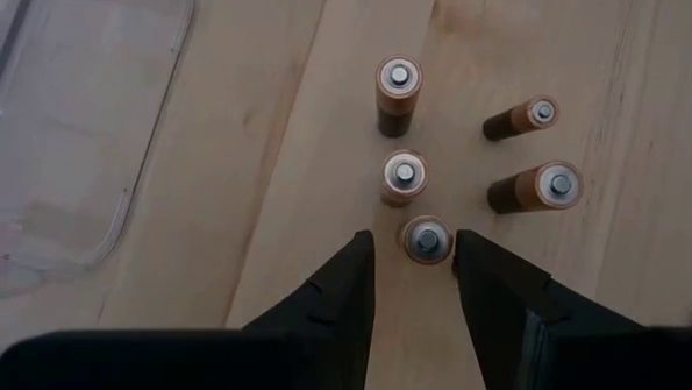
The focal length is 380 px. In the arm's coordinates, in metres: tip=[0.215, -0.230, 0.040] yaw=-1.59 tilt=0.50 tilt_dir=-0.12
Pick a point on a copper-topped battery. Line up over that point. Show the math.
Copper-topped battery: at (404, 167)
Going straight down, the gripper lands at: (409, 249)
Error right in the picture ≈ -0.002 m
Error up in the picture ≈ 0.022 m
Picture right, in the arm's axes = (cos(yaw), sin(yaw)) = (cos(-1.59), sin(-1.59)) = (-0.019, -1.000)
Picture up, in the arm's axes = (-sin(yaw), cos(yaw)) = (1.000, -0.019)
Move = error right × picture right + error up × picture up = -0.002 × (-0.019, -1.000) + 0.022 × (1.000, -0.019) = (0.022, 0.002) m
New position = tip + move = (0.215, -0.230) + (0.022, 0.002) = (0.237, -0.228) m
Length of the move = √(0.022² + 0.002²) = 0.022 m
Lined up before moving (within 0.02 m)? 0.022 ≥ 0.02, so no
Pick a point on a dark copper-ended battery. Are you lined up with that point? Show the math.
Dark copper-ended battery: at (399, 77)
Going straight down, the gripper lands at: (409, 249)
Error right in the picture ≈ -0.004 m
Error up in the picture ≈ 0.049 m
Picture right, in the arm's axes = (cos(yaw), sin(yaw)) = (cos(-1.59), sin(-1.59)) = (-0.019, -1.000)
Picture up, in the arm's axes = (-sin(yaw), cos(yaw)) = (1.000, -0.019)
Move = error right × picture right + error up × picture up = -0.004 × (-0.019, -1.000) + 0.049 × (1.000, -0.019) = (0.049, 0.003) m
New position = tip + move = (0.215, -0.230) + (0.049, 0.003) = (0.264, -0.227) m
Length of the move = √(0.049² + 0.003²) = 0.049 m
Lined up (within 0.02 m)? 0.049 ≥ 0.02, so no
